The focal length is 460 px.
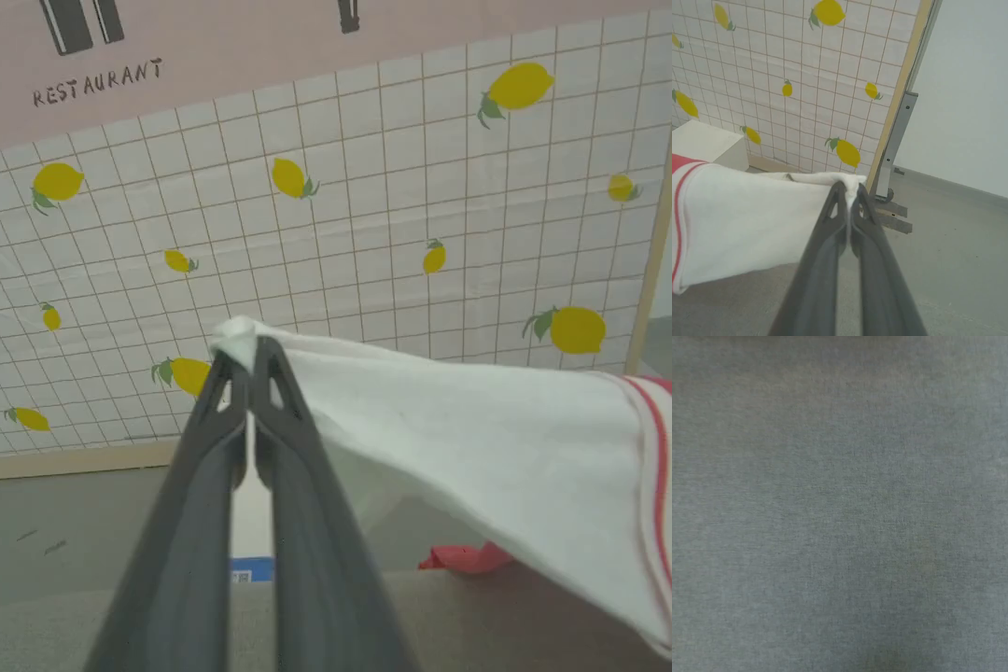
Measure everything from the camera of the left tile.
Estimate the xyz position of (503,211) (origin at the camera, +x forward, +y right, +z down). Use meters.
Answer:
(0.652, 0.215, -0.165)

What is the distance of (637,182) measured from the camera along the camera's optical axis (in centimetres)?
65.5

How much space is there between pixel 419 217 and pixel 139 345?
0.464 metres

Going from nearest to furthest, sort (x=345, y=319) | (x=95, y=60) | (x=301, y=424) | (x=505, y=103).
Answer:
1. (x=301, y=424)
2. (x=95, y=60)
3. (x=505, y=103)
4. (x=345, y=319)

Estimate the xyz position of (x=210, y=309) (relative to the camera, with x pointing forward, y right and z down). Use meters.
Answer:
(0.675, -0.190, -0.041)

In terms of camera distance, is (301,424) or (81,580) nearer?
(301,424)

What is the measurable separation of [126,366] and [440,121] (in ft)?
1.909

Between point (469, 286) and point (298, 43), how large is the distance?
0.399 m

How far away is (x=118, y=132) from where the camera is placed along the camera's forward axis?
524 mm

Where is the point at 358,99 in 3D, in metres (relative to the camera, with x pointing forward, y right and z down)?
(0.552, 0.027, -0.284)

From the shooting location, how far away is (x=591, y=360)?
2.619 feet

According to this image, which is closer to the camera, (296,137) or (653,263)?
(296,137)

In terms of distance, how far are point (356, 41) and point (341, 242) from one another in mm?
242

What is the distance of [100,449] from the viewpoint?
32.08 inches

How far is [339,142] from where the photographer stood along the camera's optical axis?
1.883 feet

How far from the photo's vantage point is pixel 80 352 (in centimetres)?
69.2

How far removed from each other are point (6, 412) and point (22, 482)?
0.620 ft

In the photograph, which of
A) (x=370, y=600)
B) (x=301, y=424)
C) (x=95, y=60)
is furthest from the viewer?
(x=95, y=60)

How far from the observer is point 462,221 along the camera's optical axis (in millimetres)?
652

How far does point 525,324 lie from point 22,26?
78.4 cm

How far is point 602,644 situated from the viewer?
0.841ft

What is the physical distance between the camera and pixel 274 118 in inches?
21.54

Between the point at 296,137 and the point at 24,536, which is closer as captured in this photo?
the point at 296,137
